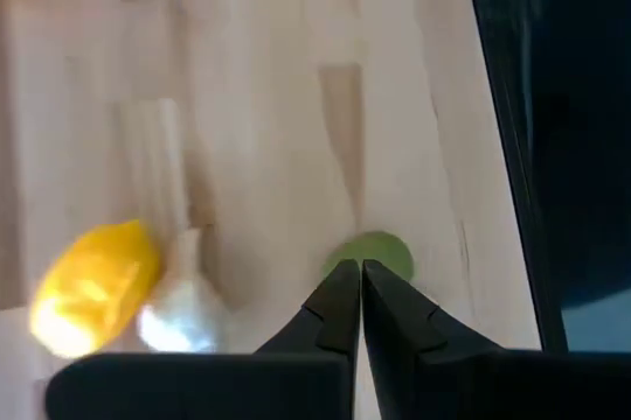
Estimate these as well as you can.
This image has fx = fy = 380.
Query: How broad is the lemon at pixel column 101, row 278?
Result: Approximately 1.7 inches.
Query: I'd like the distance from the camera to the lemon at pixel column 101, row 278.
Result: Approximately 6.8 inches.
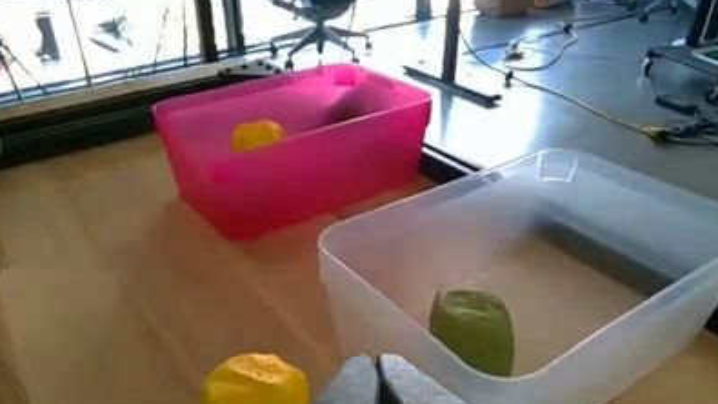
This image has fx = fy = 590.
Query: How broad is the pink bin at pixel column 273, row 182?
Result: Approximately 7.4 inches.
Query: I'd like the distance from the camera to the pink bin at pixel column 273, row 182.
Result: Approximately 15.3 inches.
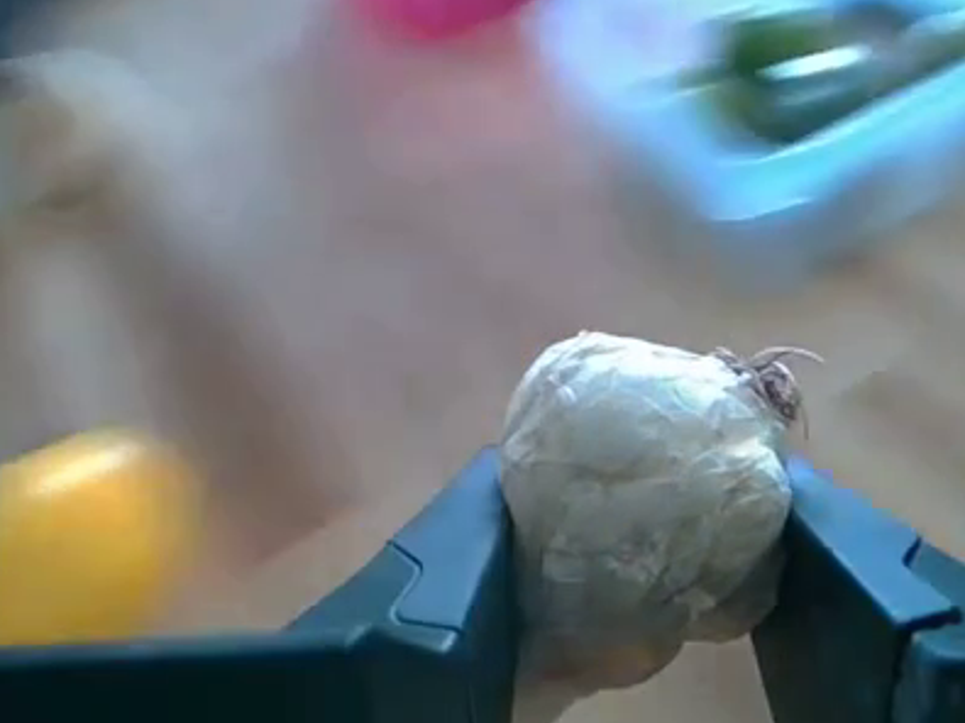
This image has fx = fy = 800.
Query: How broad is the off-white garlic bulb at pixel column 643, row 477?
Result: Approximately 1.1 inches.
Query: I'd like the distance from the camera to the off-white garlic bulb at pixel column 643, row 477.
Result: Approximately 3.2 inches.
